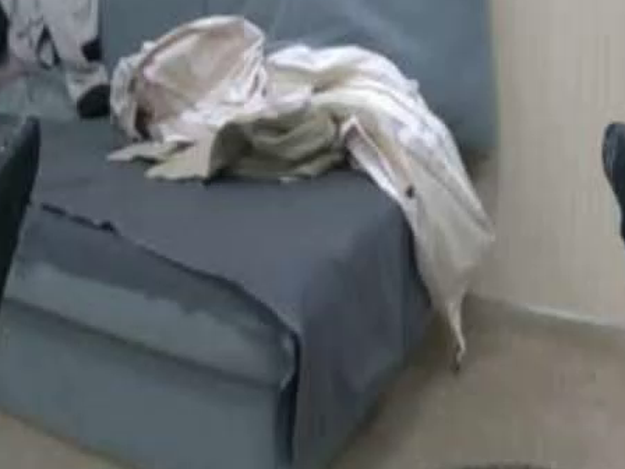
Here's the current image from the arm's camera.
The estimated depth of pixel column 49, row 438 from the camera is 1.08 metres.
Judging by eye, pixel column 546, row 321 is 1.45 metres from the camera.
The distance of pixel column 137, row 183 from pixel column 369, row 28 is about 0.51 metres.
Of pixel column 317, row 25 and pixel column 205, row 288, the one in front from the camera's view is pixel column 205, row 288.
